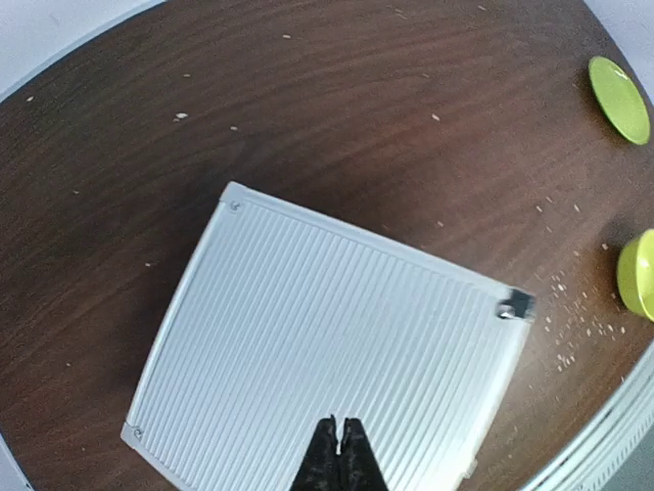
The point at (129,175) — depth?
10.7 inches

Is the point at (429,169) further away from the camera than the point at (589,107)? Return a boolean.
False

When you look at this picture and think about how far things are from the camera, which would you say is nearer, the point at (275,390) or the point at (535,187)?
The point at (275,390)

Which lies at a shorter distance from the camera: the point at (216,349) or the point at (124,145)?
The point at (216,349)

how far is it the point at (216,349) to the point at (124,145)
8.5 inches

